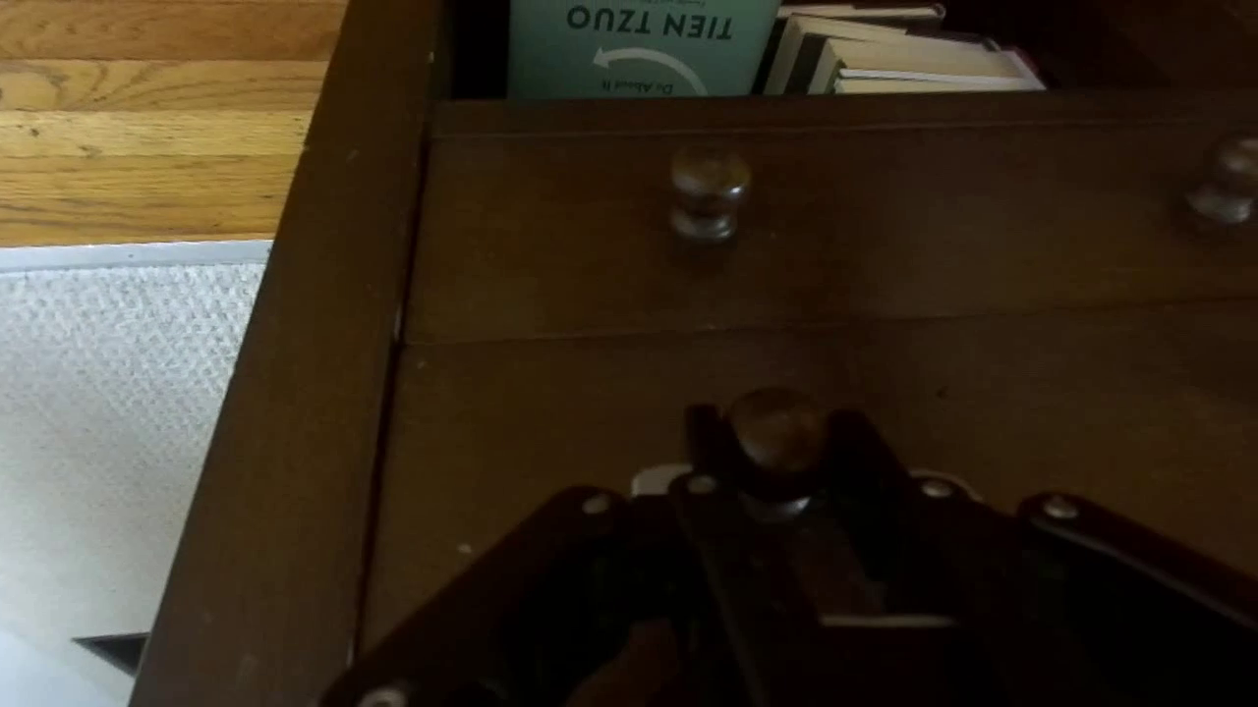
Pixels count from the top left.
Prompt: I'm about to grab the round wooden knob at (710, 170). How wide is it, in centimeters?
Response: 2.2cm.

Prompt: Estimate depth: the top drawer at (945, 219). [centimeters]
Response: 24.9cm.

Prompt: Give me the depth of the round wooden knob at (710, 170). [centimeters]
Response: 22.6cm.

